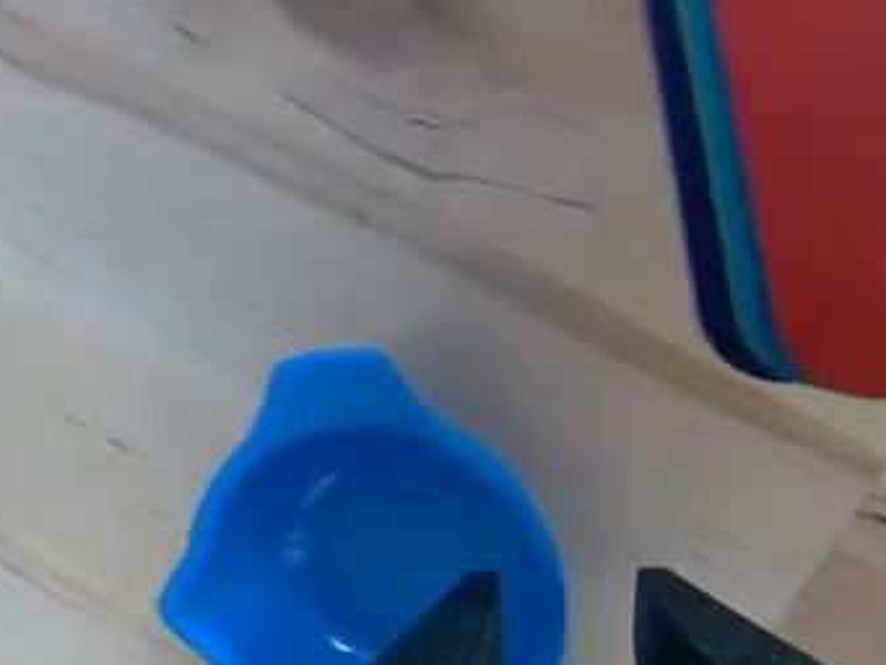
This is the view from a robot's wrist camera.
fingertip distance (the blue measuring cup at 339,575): 4.1cm
